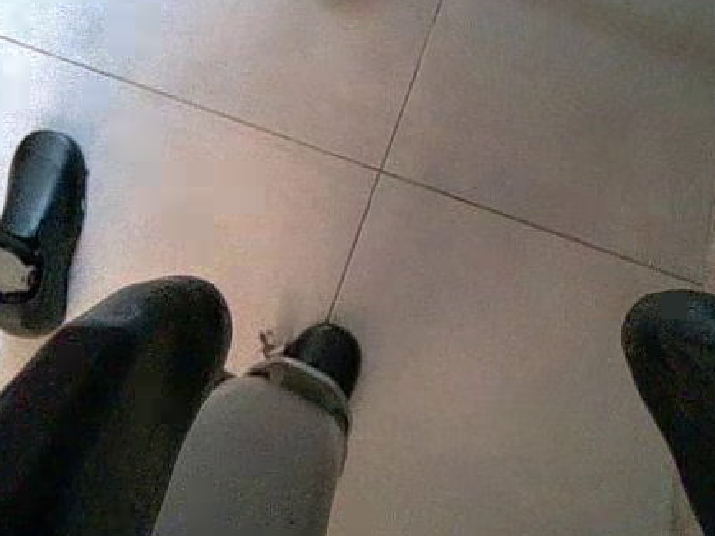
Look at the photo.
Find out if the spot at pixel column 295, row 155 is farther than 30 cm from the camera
yep

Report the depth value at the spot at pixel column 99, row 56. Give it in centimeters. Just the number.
62.3

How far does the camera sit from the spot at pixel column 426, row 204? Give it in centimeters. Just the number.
61.9

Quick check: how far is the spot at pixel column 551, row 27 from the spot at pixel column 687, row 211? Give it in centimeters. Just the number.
21.7

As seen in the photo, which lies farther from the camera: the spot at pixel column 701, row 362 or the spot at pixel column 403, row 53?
spot at pixel column 403, row 53

